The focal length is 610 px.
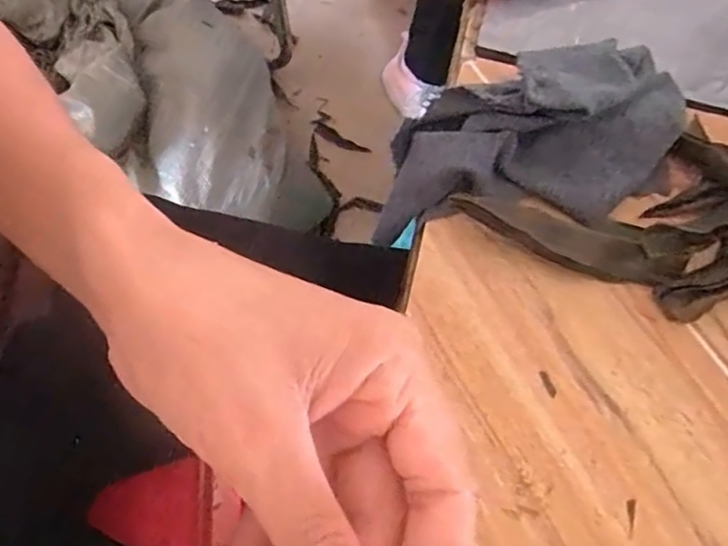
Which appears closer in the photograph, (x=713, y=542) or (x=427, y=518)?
(x=427, y=518)

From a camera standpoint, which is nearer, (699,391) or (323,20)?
(699,391)

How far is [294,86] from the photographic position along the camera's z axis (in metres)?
1.066

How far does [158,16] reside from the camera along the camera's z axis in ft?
3.086

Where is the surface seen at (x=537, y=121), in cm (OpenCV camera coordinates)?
(8.0, -7.3, 30.1)

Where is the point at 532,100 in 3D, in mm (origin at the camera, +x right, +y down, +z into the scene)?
(74, -79, 286)

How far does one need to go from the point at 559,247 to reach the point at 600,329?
0.136 feet

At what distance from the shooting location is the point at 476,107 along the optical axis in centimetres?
30.1

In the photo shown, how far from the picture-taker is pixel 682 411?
29.7 centimetres

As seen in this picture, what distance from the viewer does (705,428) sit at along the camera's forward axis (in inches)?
11.68

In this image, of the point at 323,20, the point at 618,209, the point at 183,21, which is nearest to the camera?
the point at 618,209

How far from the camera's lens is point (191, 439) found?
0.148m

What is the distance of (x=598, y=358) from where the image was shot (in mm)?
299

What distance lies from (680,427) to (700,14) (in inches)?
9.48

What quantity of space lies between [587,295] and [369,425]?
6.93 inches

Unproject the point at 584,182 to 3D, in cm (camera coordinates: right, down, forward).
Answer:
(10.6, -4.6, 31.7)

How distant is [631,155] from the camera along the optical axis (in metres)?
0.317

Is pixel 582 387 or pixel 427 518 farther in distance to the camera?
pixel 582 387

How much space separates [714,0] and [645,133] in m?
0.133

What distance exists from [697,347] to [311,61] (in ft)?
3.048

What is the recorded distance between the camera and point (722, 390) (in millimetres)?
304

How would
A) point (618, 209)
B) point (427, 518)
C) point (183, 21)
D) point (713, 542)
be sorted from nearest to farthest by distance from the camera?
point (427, 518) < point (713, 542) < point (618, 209) < point (183, 21)

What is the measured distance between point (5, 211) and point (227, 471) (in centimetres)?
12.8
